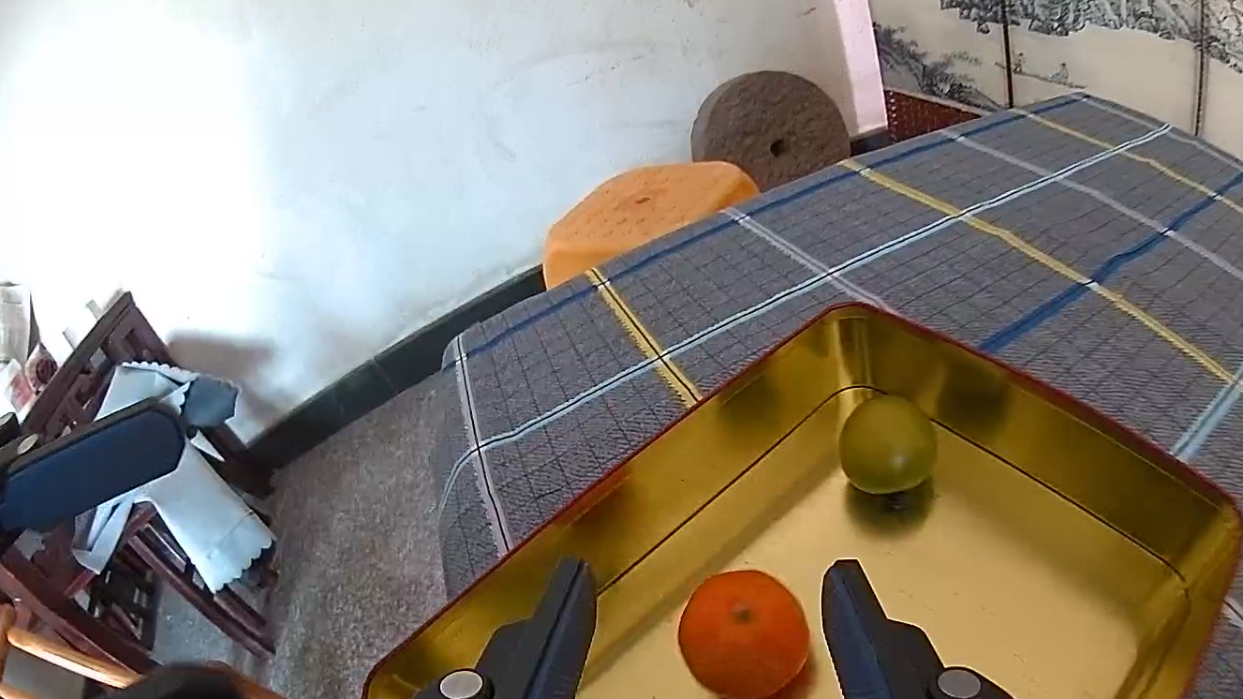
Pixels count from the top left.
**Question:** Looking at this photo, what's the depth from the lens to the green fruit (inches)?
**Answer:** 8in

